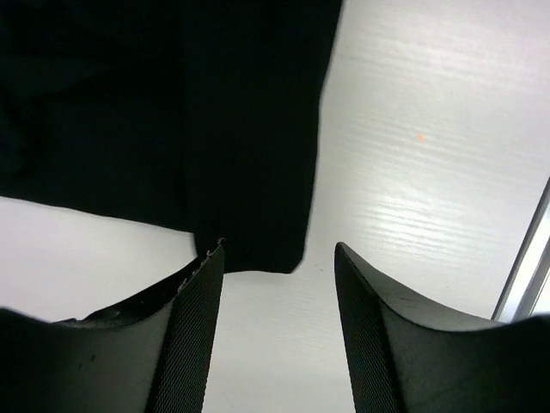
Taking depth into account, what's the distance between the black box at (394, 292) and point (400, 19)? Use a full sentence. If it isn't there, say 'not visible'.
not visible
Does this frame include the shirt?
yes
